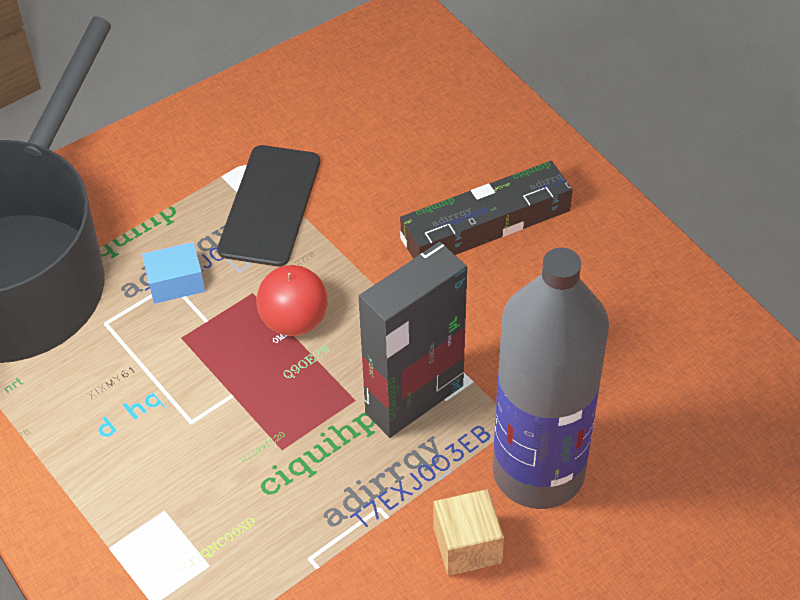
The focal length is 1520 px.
Operator: distance from camera to the bottle at [548, 384]? No need to be exact.
Robot: 125 cm.
Operator: Check if the point at [787, 362] is closer to camera than the point at [0, 137].
Robot: Yes.
Operator: Quick one: the box at [488, 211] or the point at [90, 80], which is farther out from the camera?
Robot: The point at [90, 80].
